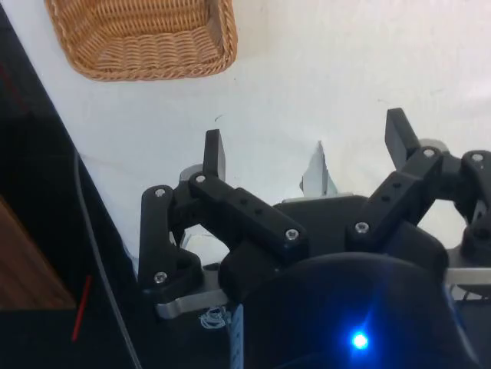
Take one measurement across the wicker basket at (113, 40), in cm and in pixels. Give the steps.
Real span: about 19.2 cm
Opposite edges: (59, 40), (236, 40)
Apparent span = 236 - 59 = 177 px
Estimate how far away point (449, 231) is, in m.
0.868
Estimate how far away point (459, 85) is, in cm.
62.3
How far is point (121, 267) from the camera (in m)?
1.034
